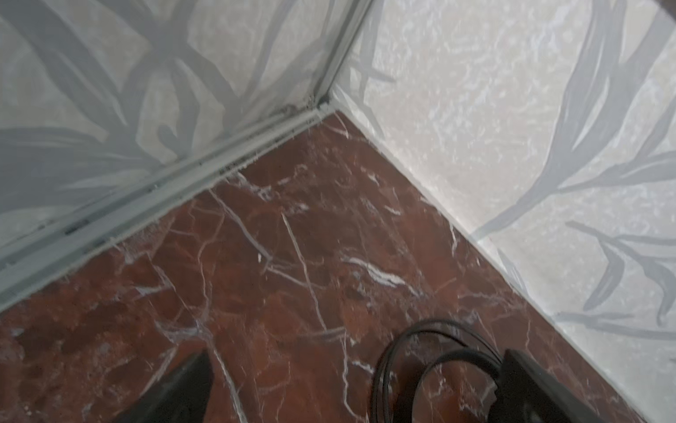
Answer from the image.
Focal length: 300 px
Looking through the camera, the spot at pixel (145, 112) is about 32 cm away.
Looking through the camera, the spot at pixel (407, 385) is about 35 cm away.
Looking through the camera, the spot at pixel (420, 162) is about 54 cm away.
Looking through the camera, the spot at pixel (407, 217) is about 48 cm away.
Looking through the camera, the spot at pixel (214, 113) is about 40 cm away.
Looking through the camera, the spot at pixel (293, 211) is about 39 cm away.
